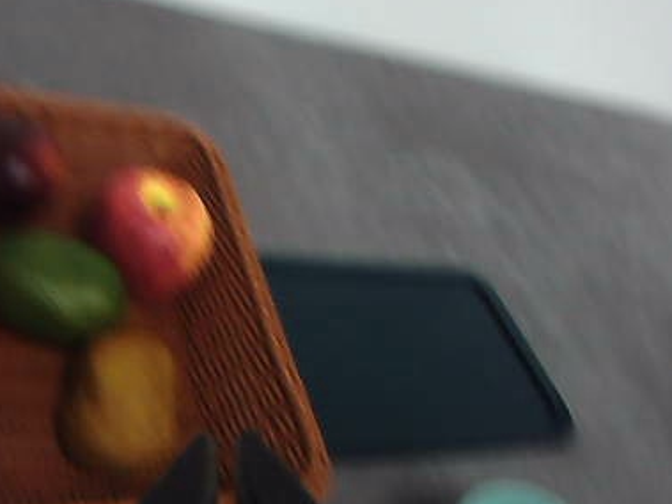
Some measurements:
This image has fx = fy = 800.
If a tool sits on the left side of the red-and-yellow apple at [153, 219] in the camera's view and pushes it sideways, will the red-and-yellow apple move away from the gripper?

No.

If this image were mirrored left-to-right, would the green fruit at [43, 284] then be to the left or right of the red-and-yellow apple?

Right.

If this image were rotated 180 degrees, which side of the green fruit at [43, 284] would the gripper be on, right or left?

Left.

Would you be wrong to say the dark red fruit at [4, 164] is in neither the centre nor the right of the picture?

No.

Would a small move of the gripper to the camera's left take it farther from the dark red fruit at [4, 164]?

No.

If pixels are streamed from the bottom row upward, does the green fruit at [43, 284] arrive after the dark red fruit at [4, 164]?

No.

